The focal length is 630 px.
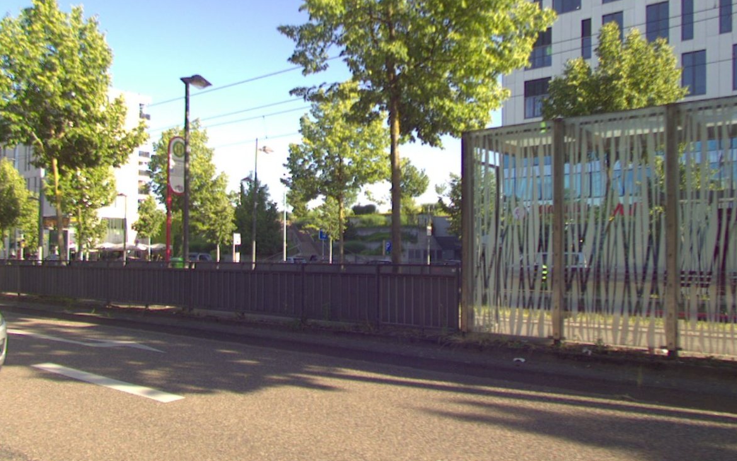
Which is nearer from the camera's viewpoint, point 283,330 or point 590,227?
point 590,227

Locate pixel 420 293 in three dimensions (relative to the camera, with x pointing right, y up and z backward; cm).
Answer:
(70, -83, -859)

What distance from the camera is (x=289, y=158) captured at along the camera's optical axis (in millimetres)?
25598

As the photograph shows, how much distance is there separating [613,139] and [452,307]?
3.15 m

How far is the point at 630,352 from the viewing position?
706 centimetres

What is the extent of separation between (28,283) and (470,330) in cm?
1227

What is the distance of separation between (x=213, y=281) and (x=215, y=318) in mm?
687

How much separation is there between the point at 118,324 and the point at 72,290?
3.19 m

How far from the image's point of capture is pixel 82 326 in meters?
11.7

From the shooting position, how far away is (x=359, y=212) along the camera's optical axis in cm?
7426

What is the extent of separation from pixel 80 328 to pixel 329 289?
5.13 metres

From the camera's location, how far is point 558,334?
774 centimetres

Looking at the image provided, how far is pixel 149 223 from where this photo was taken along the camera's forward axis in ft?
167

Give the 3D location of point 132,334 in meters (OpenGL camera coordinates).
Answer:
(-4.14, -1.77, -10.72)

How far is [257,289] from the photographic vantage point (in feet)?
34.5

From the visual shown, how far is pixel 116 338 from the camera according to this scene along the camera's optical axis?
397 inches

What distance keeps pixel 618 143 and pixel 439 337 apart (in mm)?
3555

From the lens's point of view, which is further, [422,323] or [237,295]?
[237,295]

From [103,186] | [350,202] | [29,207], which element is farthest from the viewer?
[350,202]

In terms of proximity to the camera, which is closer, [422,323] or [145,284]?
[422,323]

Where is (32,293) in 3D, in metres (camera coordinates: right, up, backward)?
(-8.43, -1.53, -15.19)

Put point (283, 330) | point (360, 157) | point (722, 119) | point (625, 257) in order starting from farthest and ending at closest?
point (360, 157)
point (283, 330)
point (722, 119)
point (625, 257)

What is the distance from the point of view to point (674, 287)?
268 inches
